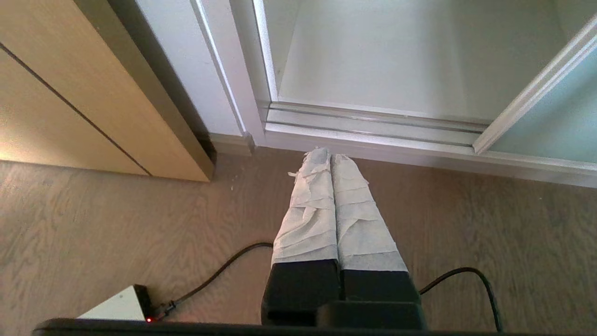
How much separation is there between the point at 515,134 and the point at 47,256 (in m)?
1.122

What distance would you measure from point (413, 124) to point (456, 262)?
13.70 inches

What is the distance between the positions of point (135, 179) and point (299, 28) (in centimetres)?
64.5

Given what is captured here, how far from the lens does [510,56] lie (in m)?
0.858

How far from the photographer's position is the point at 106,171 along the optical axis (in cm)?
81.4

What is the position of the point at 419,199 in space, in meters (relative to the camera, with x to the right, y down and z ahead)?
(0.306, 0.076, 0.767)

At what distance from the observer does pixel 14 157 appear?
77.5cm

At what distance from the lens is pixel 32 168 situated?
82.7 centimetres

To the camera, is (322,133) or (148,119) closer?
(148,119)

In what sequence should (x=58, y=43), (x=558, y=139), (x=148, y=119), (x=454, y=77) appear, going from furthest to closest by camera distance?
(x=454, y=77) → (x=558, y=139) → (x=148, y=119) → (x=58, y=43)

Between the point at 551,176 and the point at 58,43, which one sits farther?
the point at 551,176

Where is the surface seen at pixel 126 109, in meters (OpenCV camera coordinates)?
(-0.284, -0.100, 0.500)

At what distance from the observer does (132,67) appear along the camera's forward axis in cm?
42.4

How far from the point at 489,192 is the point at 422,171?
0.173 meters

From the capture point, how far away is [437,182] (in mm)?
787

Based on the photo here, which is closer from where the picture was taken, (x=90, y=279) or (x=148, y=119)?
(x=148, y=119)

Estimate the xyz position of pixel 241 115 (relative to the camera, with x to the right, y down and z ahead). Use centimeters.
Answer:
(-13.1, -12.6, 70.3)

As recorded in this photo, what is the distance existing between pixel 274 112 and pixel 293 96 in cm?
7.0

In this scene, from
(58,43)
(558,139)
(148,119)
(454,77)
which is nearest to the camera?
(58,43)

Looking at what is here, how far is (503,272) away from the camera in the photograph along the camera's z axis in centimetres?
68.5

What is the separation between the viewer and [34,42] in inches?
15.17

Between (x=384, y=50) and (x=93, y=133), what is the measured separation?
763 mm

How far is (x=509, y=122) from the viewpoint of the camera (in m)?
0.628
